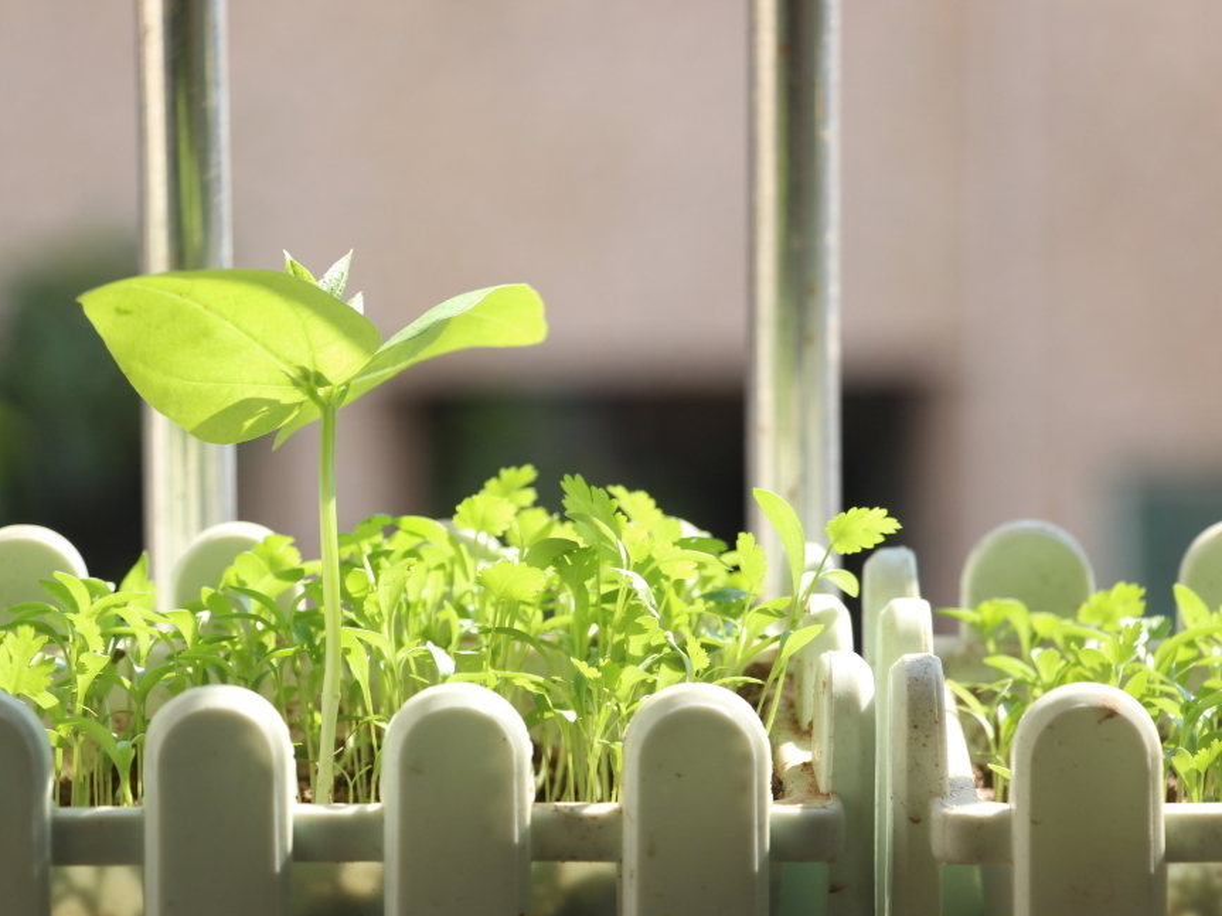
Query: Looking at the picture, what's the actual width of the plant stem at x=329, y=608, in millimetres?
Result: 3 mm
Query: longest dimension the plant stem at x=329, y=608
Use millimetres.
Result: 77 mm
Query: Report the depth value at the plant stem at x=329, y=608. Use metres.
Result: 0.379 m
